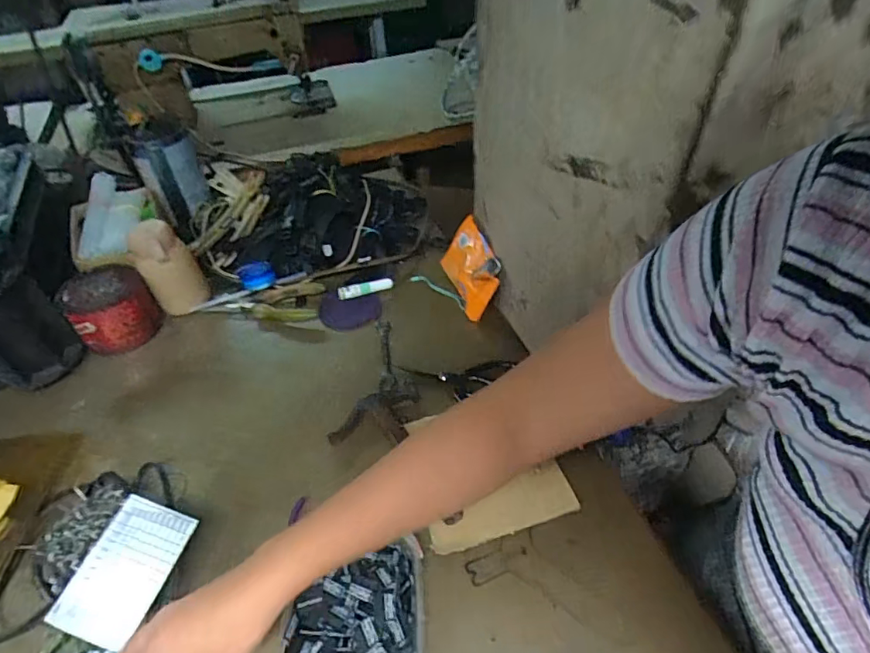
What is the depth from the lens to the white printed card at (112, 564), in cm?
41.2
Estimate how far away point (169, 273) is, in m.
0.71
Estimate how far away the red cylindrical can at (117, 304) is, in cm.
72.9
